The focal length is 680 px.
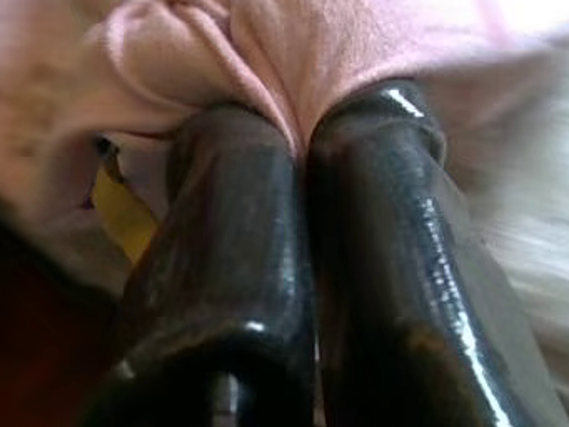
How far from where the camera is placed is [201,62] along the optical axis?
9.1 centimetres

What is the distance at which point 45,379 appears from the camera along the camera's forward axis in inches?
34.36

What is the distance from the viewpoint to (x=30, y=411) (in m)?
0.850

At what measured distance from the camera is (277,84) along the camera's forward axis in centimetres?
8.6

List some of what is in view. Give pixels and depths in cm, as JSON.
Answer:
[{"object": "pink blanket", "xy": [301, 19], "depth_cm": 9.1}]

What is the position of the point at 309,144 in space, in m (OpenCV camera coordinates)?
(0.003, -0.008, 0.076)

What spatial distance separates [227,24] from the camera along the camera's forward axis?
9.4 cm

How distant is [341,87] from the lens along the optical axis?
82mm

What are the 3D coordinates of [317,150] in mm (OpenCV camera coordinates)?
(4, -7, 73)

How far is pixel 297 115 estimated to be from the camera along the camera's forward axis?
0.267 ft

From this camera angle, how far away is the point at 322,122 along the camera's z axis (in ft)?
0.252
